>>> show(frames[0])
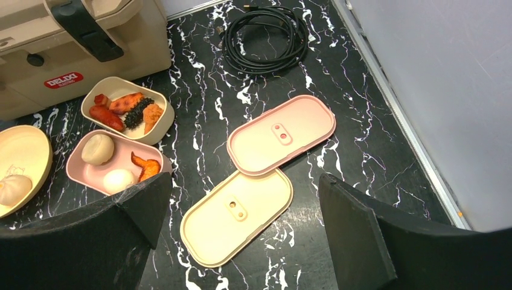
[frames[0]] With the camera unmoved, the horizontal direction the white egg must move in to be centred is right.
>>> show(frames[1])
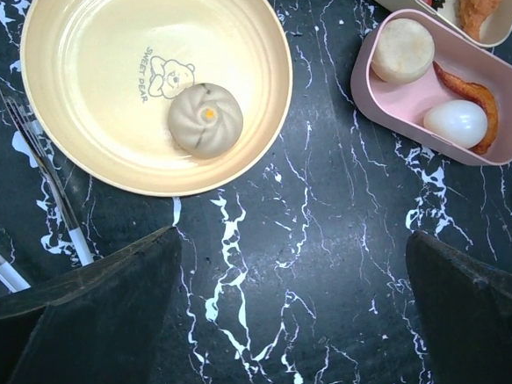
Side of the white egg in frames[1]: right.
